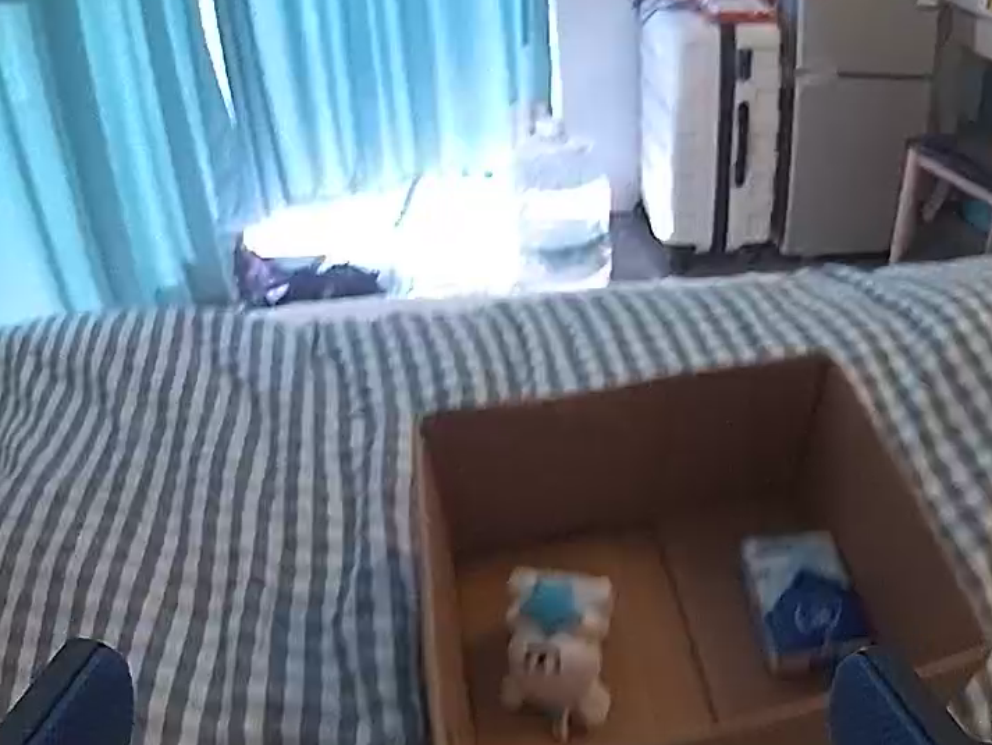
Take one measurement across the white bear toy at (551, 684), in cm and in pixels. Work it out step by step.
Real span ≈ 4.9 cm
Endpoints: (505, 677), (610, 694)
Apparent span = √((610 − 505)² + (694 − 677)²) = 106 px
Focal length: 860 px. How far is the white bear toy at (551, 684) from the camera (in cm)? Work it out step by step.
Distance from the camera = focal length × real span ÷ apparent span = 860 × 4.9 ÷ 106 = 39.8 cm
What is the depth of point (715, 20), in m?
1.725
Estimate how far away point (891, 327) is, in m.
0.539
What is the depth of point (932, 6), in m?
1.726
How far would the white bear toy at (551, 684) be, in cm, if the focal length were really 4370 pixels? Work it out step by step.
Distance from the camera = focal length × real span ÷ apparent span = 4370 × 4.9 ÷ 106 = 202.0 cm
